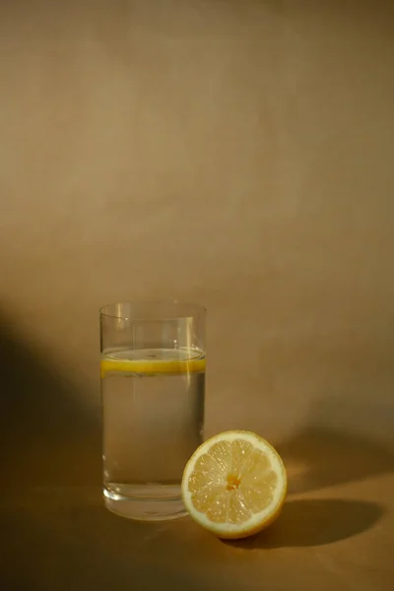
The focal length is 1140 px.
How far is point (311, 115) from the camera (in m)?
0.81
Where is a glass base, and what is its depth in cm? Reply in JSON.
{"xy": [145, 506], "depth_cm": 66.5}
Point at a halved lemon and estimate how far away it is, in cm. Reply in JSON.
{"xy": [234, 485], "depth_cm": 64.1}
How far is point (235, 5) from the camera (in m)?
0.80
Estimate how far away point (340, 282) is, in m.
0.81
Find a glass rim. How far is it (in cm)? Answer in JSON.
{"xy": [149, 303], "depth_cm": 70.1}
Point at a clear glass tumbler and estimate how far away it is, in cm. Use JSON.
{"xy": [151, 404], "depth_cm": 66.9}
